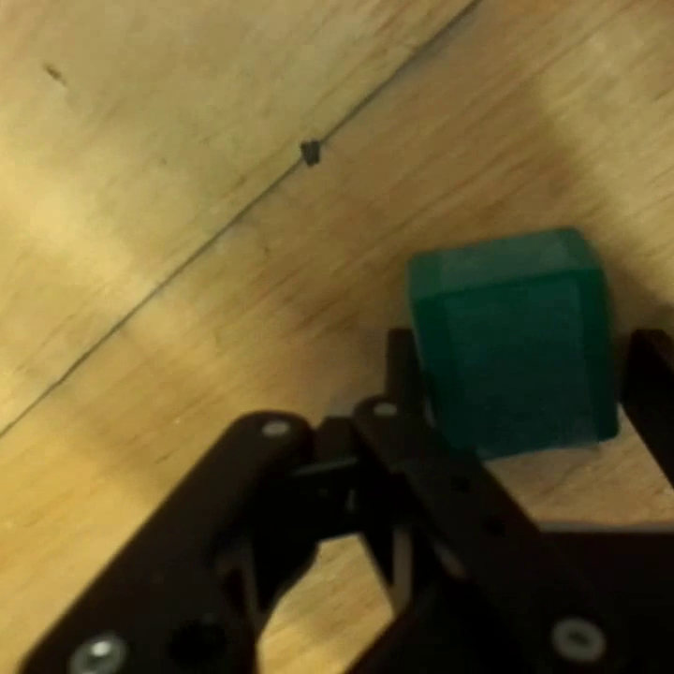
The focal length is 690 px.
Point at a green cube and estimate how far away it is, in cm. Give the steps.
Position in the image: (517, 361)
Endpoints: (497, 239), (534, 450)
Apparent size = sqrt((534 - 497)^2 + (450 - 239)^2) = 214 px
Physical size ≈ 4.9 cm
Depth = focal length * physical size / apparent size = 690 * 4.9 / 214 = 15.8 cm
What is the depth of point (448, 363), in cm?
14.7
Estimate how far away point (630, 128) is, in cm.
15.5
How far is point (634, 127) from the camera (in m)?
0.155
